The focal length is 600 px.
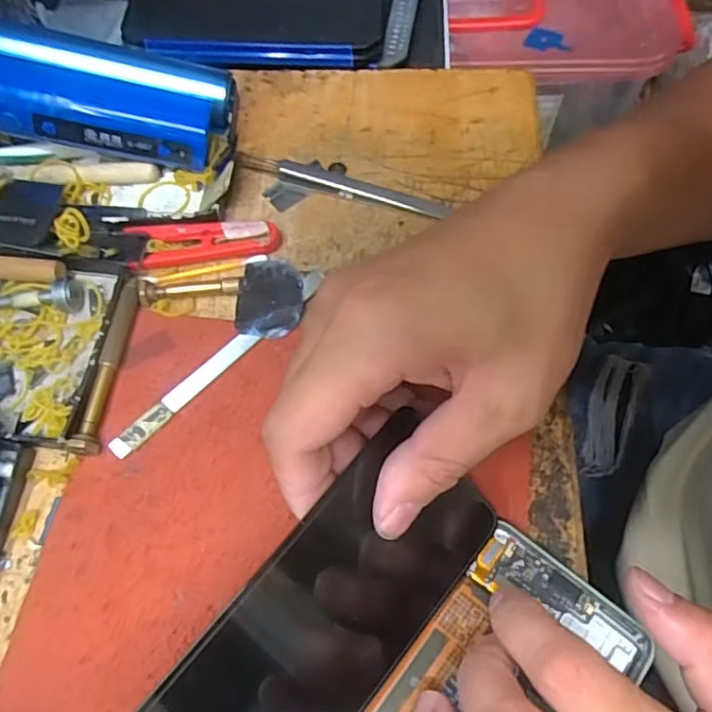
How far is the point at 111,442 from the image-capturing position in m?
0.269

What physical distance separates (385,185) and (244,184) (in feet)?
0.263

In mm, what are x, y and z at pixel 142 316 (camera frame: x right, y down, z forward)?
(-106, -19, 300)

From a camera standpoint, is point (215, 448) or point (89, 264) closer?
point (215, 448)

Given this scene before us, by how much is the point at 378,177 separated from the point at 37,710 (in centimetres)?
29.3

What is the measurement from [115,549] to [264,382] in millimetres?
95

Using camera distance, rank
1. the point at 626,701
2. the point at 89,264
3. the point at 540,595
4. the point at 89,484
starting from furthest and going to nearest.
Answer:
the point at 89,264 > the point at 89,484 > the point at 540,595 > the point at 626,701

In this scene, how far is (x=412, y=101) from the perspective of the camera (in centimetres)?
36.5

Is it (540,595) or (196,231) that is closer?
(540,595)

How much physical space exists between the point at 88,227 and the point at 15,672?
20.8 centimetres

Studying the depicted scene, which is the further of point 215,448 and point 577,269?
point 215,448

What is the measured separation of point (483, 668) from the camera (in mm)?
197

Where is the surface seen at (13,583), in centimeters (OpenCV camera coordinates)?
(-14.4, 9.5, 25.4)

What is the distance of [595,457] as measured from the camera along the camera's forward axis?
17.38 inches

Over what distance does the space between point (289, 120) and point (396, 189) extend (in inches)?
3.23

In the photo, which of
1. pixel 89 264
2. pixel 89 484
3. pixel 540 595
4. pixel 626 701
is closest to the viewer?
pixel 626 701

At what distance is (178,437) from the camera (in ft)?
0.898

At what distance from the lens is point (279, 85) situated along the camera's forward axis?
37.3 cm

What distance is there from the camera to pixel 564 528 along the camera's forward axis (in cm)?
25.5

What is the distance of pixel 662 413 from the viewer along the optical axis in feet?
1.394

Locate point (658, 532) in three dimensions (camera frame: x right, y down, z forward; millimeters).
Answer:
(173, 100, 345)

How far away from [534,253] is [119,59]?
0.265 meters

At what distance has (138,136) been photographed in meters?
0.314
